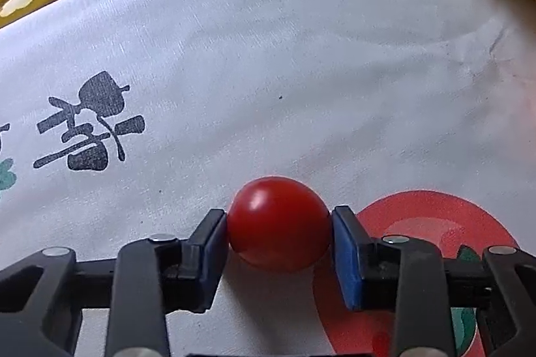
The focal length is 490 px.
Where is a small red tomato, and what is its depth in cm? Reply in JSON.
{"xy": [280, 232], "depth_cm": 13.6}
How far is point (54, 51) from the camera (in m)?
0.23
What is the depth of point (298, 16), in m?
0.23
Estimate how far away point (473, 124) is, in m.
0.19
